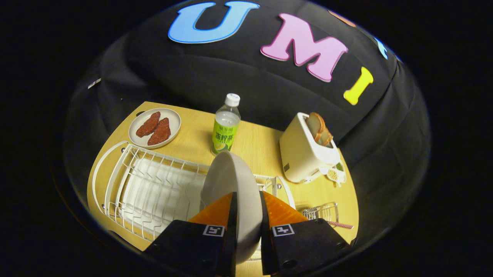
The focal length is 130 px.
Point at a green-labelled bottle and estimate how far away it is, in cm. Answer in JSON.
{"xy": [226, 125], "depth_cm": 26.1}
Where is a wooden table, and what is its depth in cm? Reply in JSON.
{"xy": [258, 144], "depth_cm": 44.2}
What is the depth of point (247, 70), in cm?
40.2
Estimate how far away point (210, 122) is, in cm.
43.9
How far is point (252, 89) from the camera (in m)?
0.469
